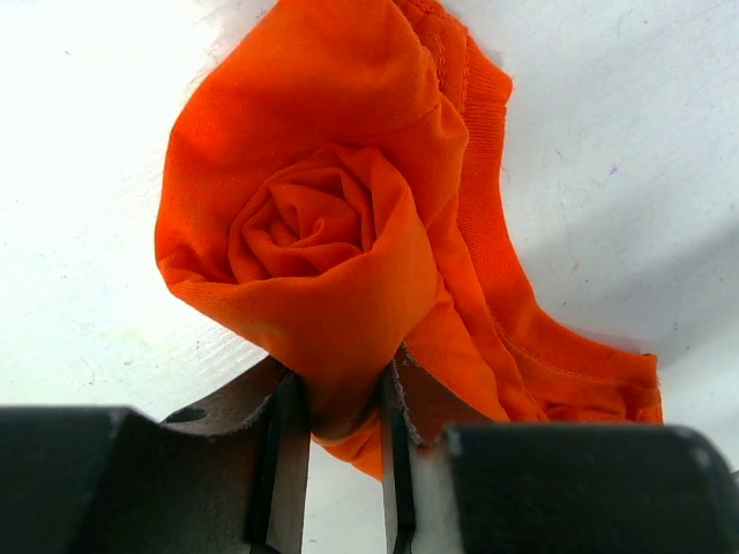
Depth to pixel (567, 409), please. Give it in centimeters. 22.6 cm.
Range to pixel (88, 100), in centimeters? 12.2 cm.
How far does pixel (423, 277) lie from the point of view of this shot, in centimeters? 14.1 cm.
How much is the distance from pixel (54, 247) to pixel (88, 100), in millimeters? 48 mm.
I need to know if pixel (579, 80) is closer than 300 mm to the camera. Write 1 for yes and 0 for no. 1
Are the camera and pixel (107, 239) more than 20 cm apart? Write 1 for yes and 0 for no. 0
